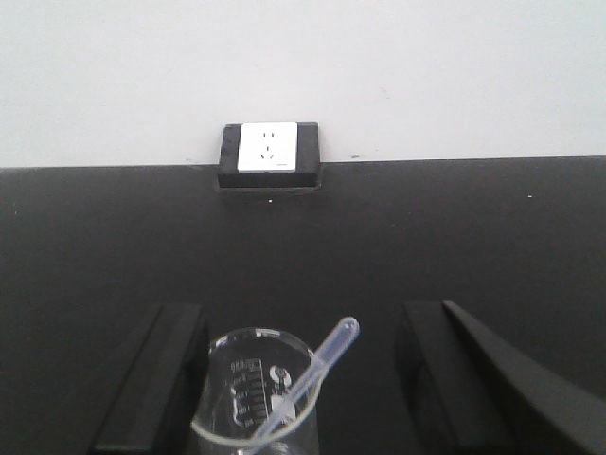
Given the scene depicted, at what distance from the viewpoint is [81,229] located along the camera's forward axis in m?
0.612

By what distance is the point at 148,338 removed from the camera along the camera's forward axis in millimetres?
100

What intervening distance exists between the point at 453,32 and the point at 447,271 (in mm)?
353

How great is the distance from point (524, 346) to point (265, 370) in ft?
0.756

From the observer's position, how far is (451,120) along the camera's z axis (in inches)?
28.05

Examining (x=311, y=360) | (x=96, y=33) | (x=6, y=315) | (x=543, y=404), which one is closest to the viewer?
(x=543, y=404)

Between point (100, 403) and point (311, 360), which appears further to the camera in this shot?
point (311, 360)

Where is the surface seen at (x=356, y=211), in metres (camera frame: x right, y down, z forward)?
(0.072, 0.000, 0.615)

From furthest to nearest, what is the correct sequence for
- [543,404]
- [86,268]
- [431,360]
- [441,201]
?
[441,201], [86,268], [431,360], [543,404]

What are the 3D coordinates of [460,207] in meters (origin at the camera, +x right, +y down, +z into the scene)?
(0.206, -0.006, 0.609)

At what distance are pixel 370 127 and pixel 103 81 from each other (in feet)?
1.362

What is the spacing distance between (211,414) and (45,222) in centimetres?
47.4

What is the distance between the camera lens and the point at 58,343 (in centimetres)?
43.0

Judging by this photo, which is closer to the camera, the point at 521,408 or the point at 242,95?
the point at 521,408

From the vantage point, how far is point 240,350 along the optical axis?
0.292m

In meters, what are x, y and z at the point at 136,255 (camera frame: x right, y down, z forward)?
(-0.195, 0.051, 0.552)

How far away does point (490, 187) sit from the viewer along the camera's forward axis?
65.4 centimetres

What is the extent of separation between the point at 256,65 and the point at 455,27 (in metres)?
0.285

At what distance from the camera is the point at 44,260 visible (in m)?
0.554

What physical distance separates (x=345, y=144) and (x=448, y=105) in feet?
0.538

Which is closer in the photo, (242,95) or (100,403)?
(100,403)

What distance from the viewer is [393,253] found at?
0.527 meters

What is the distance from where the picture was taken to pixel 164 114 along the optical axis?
0.738m
